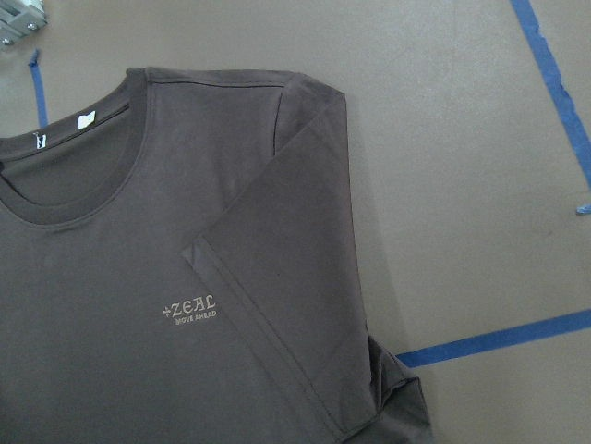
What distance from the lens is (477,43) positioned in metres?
0.285

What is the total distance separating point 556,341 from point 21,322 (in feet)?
1.365

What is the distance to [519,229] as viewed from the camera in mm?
263

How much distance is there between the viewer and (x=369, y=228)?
293 millimetres

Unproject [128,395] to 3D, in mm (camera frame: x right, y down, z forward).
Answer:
(-131, 137, 334)

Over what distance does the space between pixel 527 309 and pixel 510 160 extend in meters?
0.092

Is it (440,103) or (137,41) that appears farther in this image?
(137,41)

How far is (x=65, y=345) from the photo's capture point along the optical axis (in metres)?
0.359

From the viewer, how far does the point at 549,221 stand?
0.846ft

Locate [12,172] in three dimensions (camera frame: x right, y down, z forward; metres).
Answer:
(-0.271, -0.046, 0.406)

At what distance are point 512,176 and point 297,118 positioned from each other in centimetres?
15.0

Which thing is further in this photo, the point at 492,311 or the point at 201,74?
the point at 201,74

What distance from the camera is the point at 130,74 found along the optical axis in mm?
370

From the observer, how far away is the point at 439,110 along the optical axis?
0.942 feet

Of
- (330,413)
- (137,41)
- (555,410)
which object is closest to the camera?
(555,410)

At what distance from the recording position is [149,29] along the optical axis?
0.376 metres

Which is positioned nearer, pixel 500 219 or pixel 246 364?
pixel 500 219

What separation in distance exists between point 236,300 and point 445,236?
0.152 m

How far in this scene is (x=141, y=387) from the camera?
33.1cm

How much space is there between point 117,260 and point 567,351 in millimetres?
326

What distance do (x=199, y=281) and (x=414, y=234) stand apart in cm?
16.3

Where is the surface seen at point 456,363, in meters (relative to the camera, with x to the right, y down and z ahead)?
(0.099, 0.089, 0.264)

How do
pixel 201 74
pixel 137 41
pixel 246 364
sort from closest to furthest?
pixel 246 364 < pixel 201 74 < pixel 137 41
